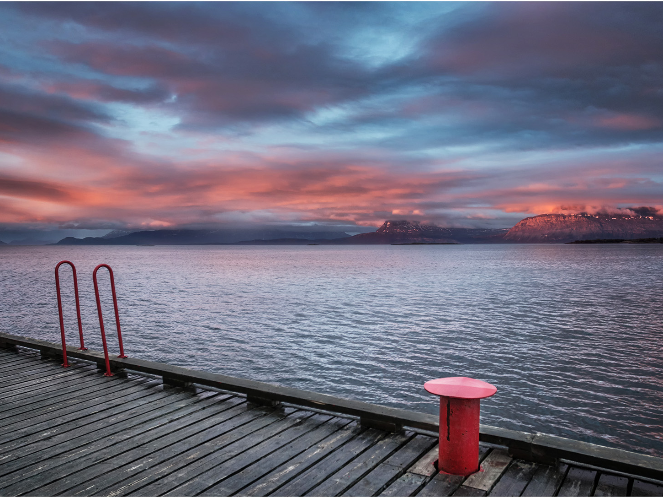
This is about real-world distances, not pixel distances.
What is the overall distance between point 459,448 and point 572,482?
3.25ft

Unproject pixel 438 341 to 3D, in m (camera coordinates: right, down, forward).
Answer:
(4.06, 3.53, 16.52)

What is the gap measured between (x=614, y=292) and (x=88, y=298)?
128ft

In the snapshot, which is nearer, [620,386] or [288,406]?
[288,406]

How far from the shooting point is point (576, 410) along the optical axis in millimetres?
10087

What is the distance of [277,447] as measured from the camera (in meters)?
4.70

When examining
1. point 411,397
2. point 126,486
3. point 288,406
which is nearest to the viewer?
point 126,486

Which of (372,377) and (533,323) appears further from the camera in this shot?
(533,323)

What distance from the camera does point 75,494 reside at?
3.96 m

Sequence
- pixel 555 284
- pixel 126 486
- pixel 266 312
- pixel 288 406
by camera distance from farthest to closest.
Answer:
1. pixel 555 284
2. pixel 266 312
3. pixel 288 406
4. pixel 126 486

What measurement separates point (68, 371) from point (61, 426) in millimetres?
2649

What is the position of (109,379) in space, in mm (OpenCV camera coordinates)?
(-3623, 2129, 7203)

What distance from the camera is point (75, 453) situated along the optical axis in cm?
473

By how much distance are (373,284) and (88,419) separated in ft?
111

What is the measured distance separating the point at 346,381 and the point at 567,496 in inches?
338

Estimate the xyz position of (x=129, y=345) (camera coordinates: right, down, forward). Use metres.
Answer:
(-7.62, 3.66, 16.69)

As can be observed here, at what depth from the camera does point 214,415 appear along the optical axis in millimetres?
5593

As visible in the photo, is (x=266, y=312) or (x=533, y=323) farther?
(x=266, y=312)

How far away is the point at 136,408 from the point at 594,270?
202ft

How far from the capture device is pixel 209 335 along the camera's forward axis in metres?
18.3

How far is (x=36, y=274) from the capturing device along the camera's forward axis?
187 ft

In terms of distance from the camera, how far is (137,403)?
6.13 m

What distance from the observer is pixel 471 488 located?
3.79 m
